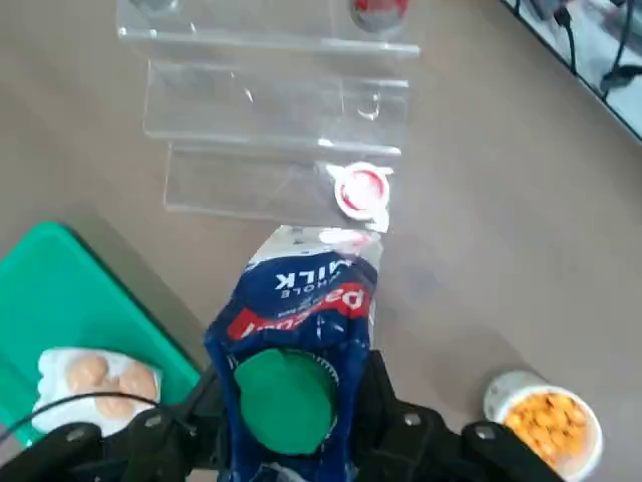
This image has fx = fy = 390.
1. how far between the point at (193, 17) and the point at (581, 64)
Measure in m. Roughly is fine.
0.45 m
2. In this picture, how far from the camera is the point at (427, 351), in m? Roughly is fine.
0.51 m
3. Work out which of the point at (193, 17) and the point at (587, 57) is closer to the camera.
the point at (193, 17)
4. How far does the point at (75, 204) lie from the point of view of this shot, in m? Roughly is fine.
0.54 m
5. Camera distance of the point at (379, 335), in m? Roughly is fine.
0.51 m
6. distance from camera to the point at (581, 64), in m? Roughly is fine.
0.47 m
